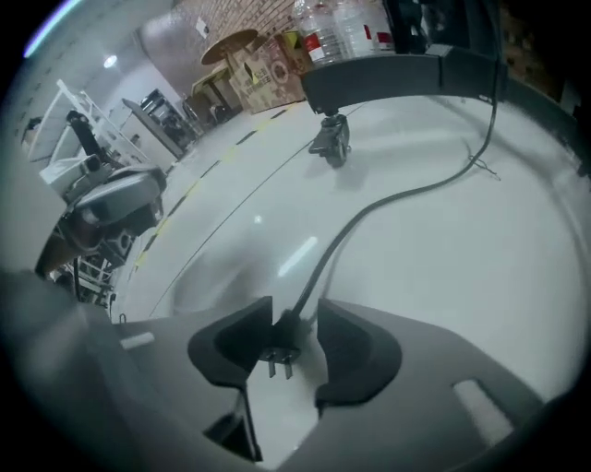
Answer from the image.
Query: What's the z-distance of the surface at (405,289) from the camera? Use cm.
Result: 8.6 cm
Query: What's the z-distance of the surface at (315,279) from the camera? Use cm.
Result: 11.8 cm
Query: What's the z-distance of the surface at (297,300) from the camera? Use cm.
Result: 11.6 cm
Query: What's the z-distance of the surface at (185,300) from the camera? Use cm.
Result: 16.7 cm
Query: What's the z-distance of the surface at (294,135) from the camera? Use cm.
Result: 29.3 cm
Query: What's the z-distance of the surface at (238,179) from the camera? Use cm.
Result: 27.6 cm
